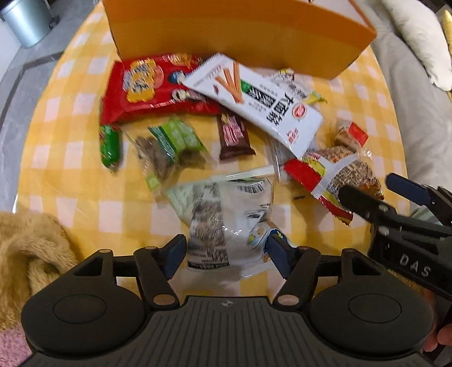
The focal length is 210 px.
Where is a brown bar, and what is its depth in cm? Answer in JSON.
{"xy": [234, 135], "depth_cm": 20.4}
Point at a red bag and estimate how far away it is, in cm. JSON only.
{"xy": [147, 87], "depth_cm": 18.3}
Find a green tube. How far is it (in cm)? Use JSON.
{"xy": [109, 144], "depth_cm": 17.7}
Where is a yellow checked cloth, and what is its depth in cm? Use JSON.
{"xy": [85, 181], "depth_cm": 18.5}
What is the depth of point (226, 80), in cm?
18.9
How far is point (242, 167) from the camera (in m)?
0.21
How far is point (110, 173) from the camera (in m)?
0.19
